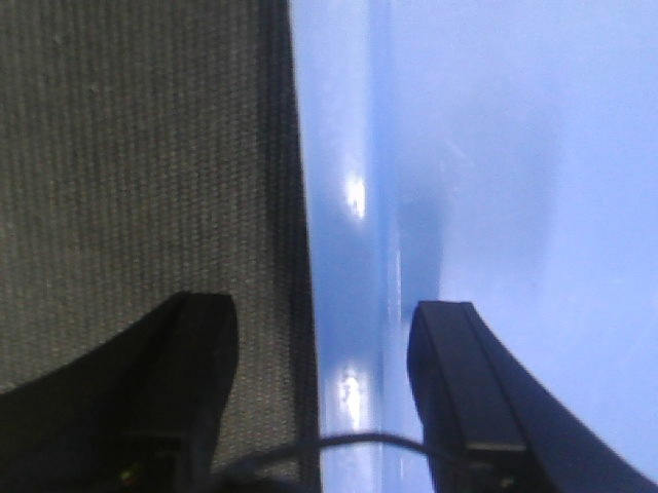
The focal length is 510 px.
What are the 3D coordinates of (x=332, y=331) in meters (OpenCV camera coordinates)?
(0.004, 0.028, 0.130)

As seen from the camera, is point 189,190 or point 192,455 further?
point 189,190

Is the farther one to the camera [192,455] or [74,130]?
[74,130]

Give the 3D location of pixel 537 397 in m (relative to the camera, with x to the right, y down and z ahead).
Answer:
(0.035, 0.028, 0.081)

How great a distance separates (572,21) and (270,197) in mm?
84

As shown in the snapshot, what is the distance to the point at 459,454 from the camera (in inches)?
2.98

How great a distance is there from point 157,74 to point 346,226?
0.062 m

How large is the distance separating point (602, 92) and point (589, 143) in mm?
12

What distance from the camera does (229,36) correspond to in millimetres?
127

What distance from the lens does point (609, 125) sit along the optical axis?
12.5 cm

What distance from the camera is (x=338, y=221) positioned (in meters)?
0.121

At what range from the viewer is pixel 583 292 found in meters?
0.136

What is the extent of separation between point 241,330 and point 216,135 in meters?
0.057

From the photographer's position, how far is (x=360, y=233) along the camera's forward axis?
12.2 cm

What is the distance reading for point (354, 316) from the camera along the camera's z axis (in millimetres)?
130

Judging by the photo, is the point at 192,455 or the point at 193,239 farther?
the point at 193,239

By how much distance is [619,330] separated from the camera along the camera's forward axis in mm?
138

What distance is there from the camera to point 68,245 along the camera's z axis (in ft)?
0.459

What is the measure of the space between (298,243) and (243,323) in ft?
0.095

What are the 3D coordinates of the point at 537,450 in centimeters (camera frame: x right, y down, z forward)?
(3.0, 3.1, 7.0)

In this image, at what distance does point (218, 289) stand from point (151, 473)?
78 mm
